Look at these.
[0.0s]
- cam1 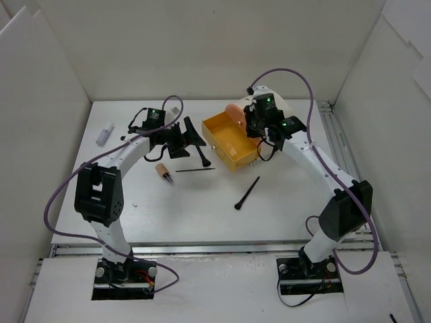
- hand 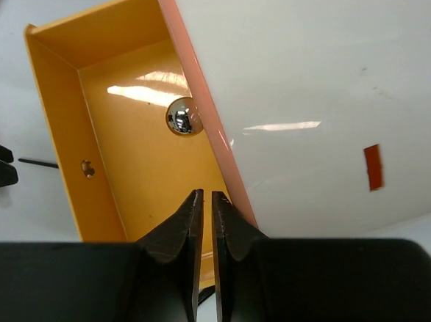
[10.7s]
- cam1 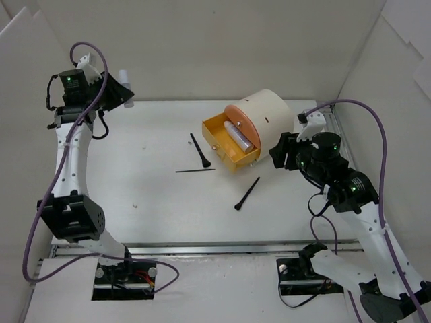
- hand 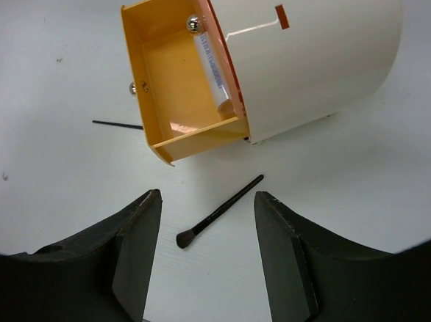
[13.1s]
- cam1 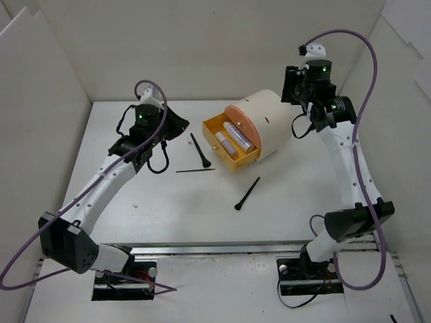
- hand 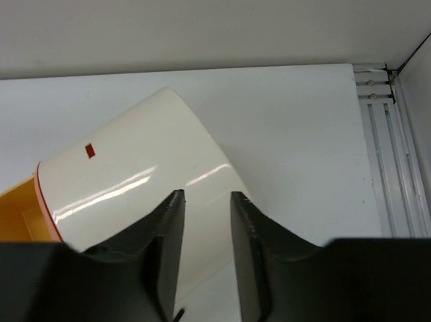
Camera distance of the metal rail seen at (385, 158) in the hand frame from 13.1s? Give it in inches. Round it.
21 inches

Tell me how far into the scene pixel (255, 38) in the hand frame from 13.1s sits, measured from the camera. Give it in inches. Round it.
20 inches

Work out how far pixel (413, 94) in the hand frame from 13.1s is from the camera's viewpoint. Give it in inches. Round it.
22 inches

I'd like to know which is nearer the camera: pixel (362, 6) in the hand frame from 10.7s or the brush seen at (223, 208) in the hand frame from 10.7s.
Pixel (362, 6) in the hand frame from 10.7s

